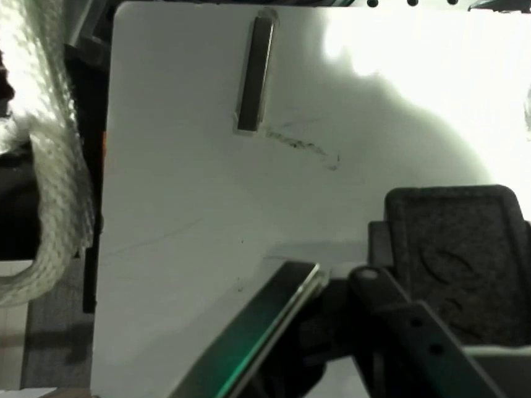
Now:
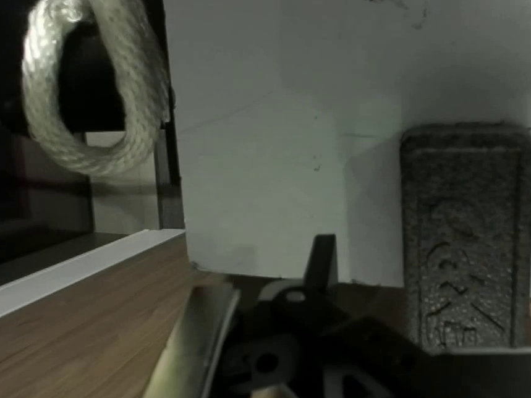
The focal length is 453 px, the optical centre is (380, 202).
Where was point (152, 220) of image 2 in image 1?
[12, 379]
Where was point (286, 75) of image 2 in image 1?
[216, 205]
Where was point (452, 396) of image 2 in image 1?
on the gripper
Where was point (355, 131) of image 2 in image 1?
[277, 254]
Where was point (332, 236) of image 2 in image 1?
moved
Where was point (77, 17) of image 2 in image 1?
[4, 150]
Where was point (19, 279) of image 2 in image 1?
out of view
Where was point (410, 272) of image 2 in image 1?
moved
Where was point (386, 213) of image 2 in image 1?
hidden
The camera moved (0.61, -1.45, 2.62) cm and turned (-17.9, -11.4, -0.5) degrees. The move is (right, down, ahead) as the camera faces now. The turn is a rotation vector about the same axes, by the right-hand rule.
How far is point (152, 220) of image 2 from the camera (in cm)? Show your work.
Same point in image 1: (12, 379)
Lens distortion: small
With the camera's turn undone = (12, 379) rotated by (17.9, 11.4, 0.5) degrees = (158, 215)
Shift in x = 158 − 152 = 6 px, too small to triangulate
Estimated depth ≈ 130.1 cm
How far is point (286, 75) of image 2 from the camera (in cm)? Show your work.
Same point in image 1: (216, 205)
Lens distortion: small
With the camera's turn undone = (216, 205) rotated by (17.9, 11.4, 0.5) degrees = (308, 61)
Shift in x = 308 − 286 = 22 px
Pixels from centre = 308 − 380 = -72 px
Depth = (focal length × move right − pixels from centre × move ahead) ÷ shift = (453 × 0.61 − (-72) × 2.62) ÷ 22 = (276.33 − (-188.64)) ÷ 22 = 464.97 ÷ 22 = 21.1 cm
